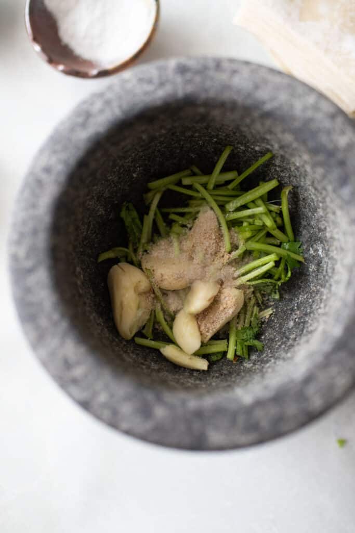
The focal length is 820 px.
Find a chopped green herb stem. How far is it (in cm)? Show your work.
Position in the image: (273, 250)
Edges: (245, 243), (304, 258)
Apparent span = √((304 − 245)² + (258 − 243)²) = 61 px
Actual span ≈ 2.4 cm
Depth = focal length × actual span ÷ apparent span = 820 × 2.4 ÷ 61 = 32.3 cm
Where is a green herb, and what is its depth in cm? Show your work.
Position in the image: (217, 215)
Edges: (198, 183), (229, 251)
Apparent span = √((229 − 198)² + (251 − 183)²) = 75 px
Actual span ≈ 2.9 cm
Depth = focal length × actual span ÷ apparent span = 820 × 2.9 ÷ 75 = 31.7 cm
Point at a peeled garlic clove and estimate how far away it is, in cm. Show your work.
Position in the image: (129, 298)
Edges: (126, 263), (131, 337)
Apparent span = √((131 − 126)² + (337 − 263)²) = 74 px
Actual span ≈ 2.9 cm
Depth = focal length × actual span ÷ apparent span = 820 × 2.9 ÷ 74 = 32.1 cm
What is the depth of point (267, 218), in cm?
31.8
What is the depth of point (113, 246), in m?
0.329
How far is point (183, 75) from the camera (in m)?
0.270
